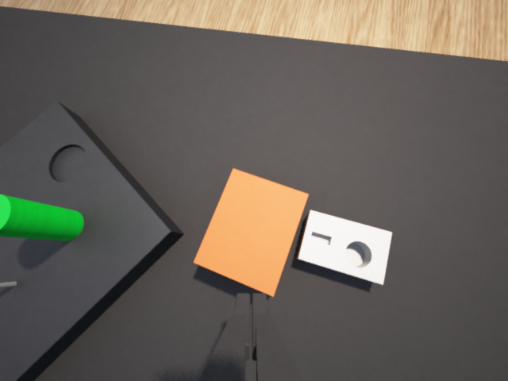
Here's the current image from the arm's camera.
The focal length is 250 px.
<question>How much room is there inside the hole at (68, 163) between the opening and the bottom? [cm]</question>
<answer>0.4</answer>
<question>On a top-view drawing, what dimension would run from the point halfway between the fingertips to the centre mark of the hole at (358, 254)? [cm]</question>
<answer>8.0</answer>
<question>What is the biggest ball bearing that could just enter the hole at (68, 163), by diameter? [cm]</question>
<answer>3.7</answer>
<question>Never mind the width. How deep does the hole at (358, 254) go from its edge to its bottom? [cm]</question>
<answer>1.7</answer>
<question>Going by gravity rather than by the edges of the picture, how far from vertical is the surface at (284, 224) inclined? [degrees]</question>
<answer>90</answer>
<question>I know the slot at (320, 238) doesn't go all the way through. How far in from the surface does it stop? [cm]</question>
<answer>0.8</answer>
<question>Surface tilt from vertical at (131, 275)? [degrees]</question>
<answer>1</answer>
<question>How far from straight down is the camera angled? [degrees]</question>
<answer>16</answer>
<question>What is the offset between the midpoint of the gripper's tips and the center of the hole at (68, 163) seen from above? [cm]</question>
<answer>20.3</answer>
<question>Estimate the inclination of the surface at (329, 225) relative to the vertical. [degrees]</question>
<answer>90</answer>
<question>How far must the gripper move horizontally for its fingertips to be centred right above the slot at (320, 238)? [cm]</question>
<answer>6.1</answer>
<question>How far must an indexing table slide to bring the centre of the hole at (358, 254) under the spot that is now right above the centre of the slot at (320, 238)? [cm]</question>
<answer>3.0</answer>
